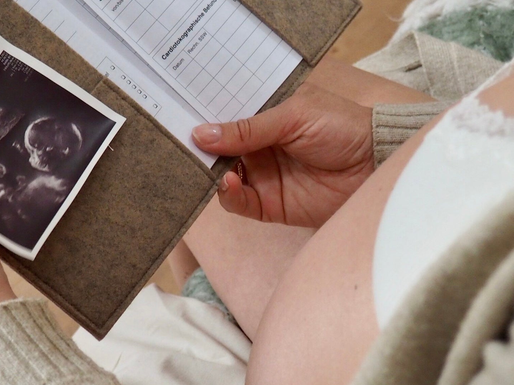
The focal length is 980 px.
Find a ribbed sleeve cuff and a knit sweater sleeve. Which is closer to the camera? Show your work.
Ribbed sleeve cuff: pixel (14, 360), depth ~ 44.7 cm
Knit sweater sleeve: pixel (400, 124), depth ~ 55.2 cm
Depths: 44.7 < 55.2
Answer: ribbed sleeve cuff
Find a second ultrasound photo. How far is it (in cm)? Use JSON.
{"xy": [20, 149], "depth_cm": 51.3}
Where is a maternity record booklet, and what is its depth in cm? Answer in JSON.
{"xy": [137, 9], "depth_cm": 52.9}
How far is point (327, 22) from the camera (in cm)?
55.6
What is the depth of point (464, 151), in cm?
40.0
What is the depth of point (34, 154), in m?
0.51
